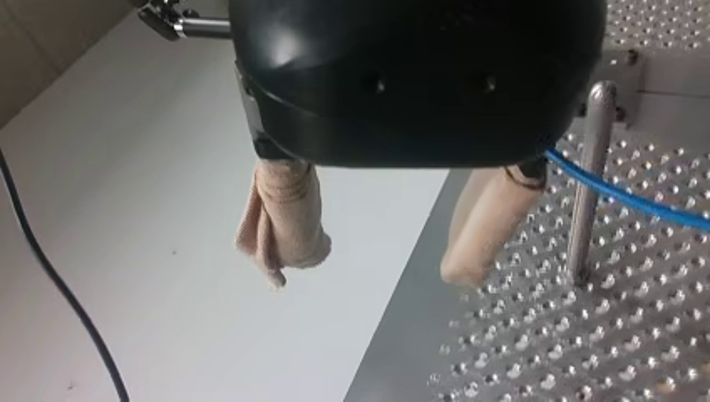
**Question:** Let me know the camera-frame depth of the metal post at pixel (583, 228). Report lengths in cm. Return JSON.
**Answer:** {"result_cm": 30.0}

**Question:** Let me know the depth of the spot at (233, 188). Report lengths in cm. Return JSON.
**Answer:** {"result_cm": 155.0}

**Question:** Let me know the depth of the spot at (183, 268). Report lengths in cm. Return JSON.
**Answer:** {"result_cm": 140.0}

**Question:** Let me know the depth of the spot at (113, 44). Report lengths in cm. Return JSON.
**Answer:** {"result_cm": 234.9}

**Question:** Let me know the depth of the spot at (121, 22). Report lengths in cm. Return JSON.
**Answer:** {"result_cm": 247.9}

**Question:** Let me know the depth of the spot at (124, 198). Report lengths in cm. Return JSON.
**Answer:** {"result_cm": 163.7}

